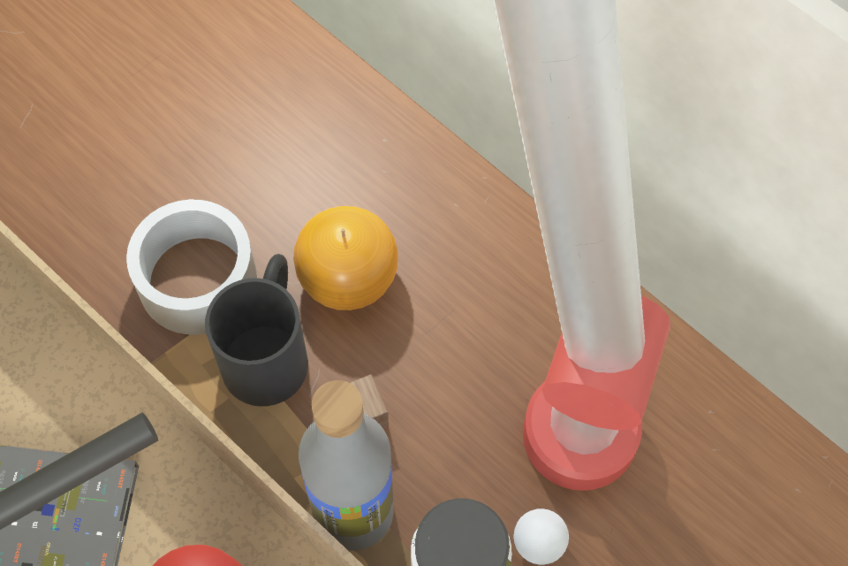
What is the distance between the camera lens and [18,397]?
1.02 meters

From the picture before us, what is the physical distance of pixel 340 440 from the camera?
2.595 feet

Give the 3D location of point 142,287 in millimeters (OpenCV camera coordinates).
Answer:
(-214, 4, 1008)

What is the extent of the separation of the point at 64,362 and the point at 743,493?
20.89 inches

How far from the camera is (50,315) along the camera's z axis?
3.441ft

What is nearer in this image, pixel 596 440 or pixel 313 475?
pixel 313 475

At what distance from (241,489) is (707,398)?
14.33 inches

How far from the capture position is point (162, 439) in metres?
1.01

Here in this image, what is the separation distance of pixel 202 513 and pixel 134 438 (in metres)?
0.15

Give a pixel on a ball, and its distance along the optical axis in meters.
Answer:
(541,536), 0.939 meters

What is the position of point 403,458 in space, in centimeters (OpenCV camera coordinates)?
(-1.6, 13.3, 100.4)

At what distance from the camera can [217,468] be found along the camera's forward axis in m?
1.00

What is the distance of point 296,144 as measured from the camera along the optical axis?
112.1 cm

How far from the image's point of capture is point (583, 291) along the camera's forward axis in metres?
0.74

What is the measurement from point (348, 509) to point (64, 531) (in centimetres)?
23.1

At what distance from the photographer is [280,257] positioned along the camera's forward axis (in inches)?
39.19

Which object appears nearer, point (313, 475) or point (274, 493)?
point (313, 475)

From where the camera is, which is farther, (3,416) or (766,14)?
(3,416)

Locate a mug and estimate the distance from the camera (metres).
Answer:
[258, 334], 1.040 metres
